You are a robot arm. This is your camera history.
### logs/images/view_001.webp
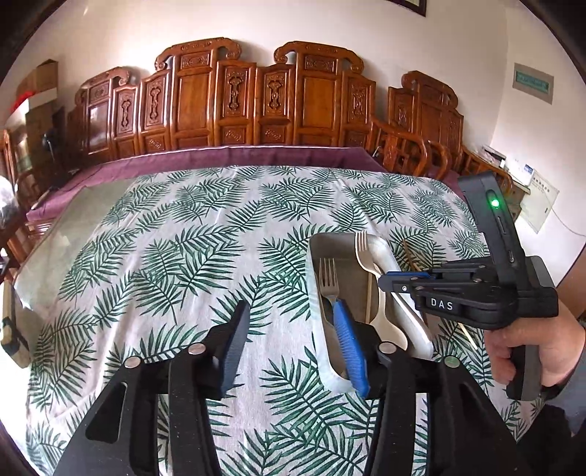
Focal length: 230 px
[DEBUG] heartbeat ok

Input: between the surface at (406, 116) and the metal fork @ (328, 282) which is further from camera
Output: The surface at (406, 116)
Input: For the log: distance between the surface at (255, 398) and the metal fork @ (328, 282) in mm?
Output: Roughly 180 millimetres
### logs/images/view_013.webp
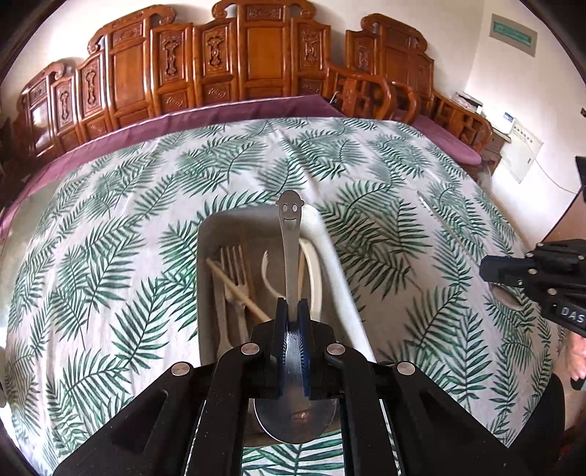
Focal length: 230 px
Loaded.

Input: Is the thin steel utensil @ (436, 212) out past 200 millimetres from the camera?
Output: Yep
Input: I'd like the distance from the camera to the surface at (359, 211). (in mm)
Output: Roughly 313 millimetres
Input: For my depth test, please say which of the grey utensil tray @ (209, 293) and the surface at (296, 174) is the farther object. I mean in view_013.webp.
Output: The surface at (296, 174)
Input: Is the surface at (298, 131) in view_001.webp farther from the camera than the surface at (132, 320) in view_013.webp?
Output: Yep
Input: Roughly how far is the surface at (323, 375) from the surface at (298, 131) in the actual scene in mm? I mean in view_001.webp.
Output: Roughly 1216 millimetres
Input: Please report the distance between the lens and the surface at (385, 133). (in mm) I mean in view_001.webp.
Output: Roughly 1014 millimetres
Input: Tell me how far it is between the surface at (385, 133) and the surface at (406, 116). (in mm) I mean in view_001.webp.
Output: Roughly 359 millimetres
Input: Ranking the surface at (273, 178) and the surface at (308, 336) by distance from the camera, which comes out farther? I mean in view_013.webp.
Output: The surface at (273, 178)
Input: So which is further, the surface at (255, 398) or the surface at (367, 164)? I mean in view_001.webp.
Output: The surface at (367, 164)
